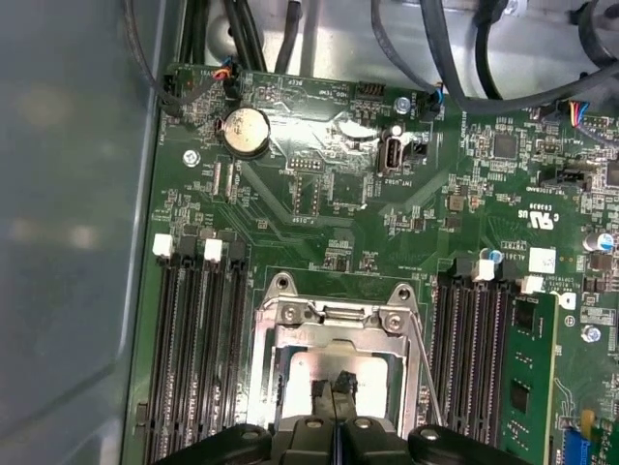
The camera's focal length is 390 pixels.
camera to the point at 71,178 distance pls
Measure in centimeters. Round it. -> 12 cm
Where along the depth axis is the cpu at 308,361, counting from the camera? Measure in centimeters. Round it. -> 17 cm
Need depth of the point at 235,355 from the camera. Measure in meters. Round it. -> 0.17 m
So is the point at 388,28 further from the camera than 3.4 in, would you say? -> yes
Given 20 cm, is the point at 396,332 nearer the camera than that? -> yes
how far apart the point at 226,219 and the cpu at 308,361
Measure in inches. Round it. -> 3 in
